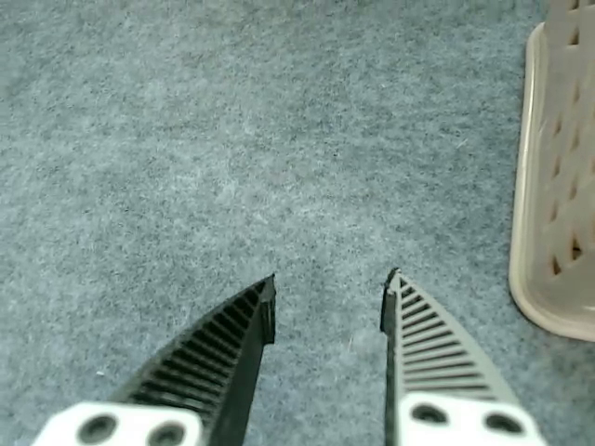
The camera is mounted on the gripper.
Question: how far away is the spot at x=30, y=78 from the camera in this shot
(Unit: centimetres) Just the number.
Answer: 25.2

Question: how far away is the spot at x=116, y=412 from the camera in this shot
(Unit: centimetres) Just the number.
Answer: 7.2

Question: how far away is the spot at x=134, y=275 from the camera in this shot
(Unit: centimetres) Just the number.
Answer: 18.5

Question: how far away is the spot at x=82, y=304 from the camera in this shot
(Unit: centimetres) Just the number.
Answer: 18.5

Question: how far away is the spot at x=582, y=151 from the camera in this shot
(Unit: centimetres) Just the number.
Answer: 12.2

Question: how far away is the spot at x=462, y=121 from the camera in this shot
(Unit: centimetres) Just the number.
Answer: 18.1

